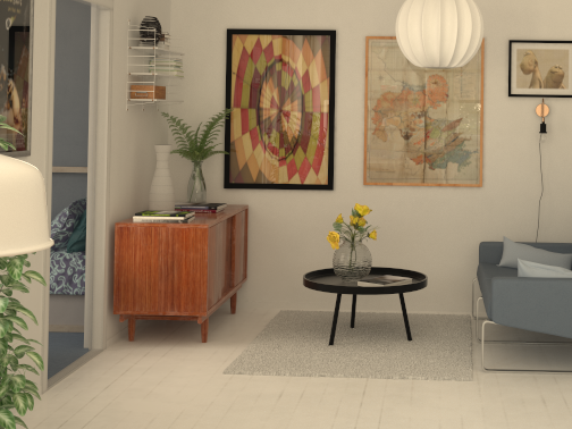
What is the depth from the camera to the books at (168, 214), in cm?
601.5
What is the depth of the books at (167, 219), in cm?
601.5
